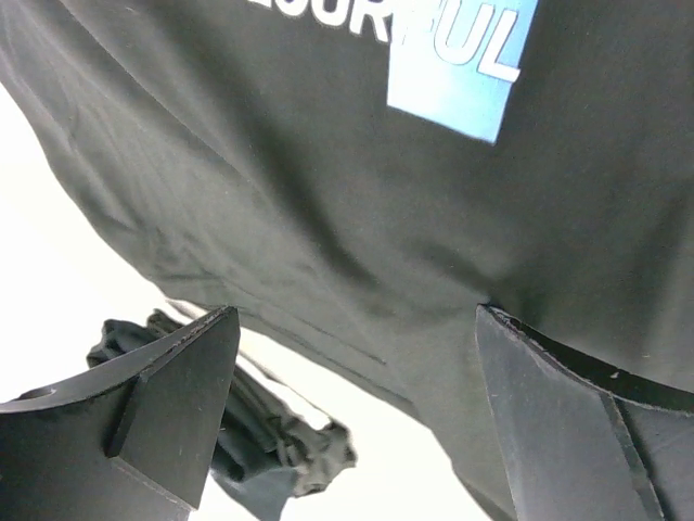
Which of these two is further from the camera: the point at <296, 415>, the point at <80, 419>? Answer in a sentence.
Depth comparison of the point at <296, 415> and the point at <80, 419>: the farther is the point at <296, 415>.
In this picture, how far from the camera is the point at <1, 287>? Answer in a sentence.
The range from the camera to the point at <1, 287> is 37.2cm.
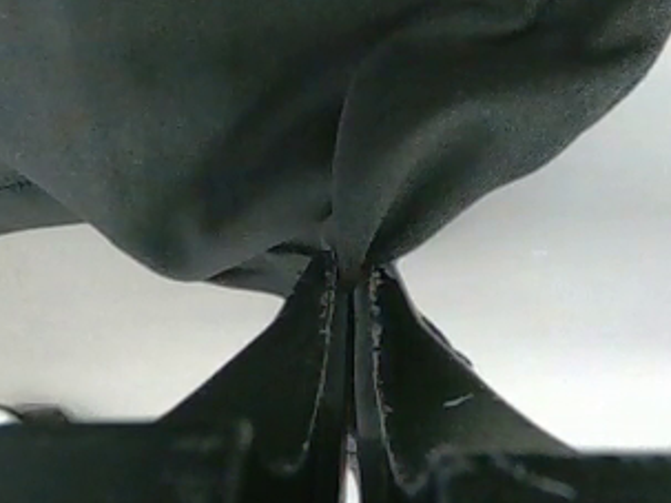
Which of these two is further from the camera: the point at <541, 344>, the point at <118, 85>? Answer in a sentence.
Depth comparison of the point at <541, 344> and the point at <118, 85>: the farther is the point at <541, 344>.
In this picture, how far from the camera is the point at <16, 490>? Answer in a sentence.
The range from the camera to the point at <16, 490> is 3.4cm.
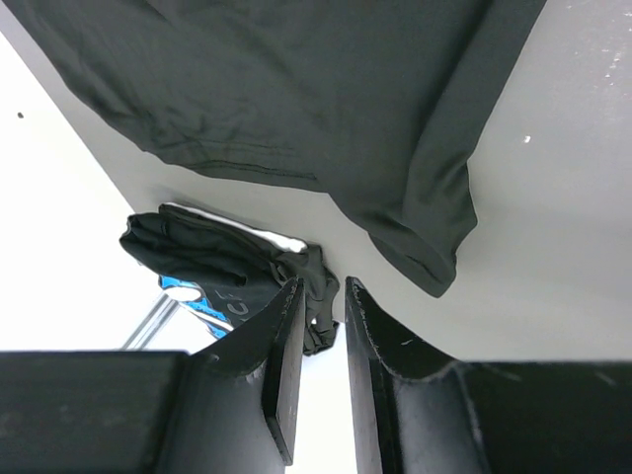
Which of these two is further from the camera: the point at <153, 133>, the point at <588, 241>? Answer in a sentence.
Depth comparison of the point at <153, 133> and the point at <588, 241>: the farther is the point at <153, 133>.
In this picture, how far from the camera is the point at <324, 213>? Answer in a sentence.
The range from the camera to the point at <324, 213> is 34.8cm.
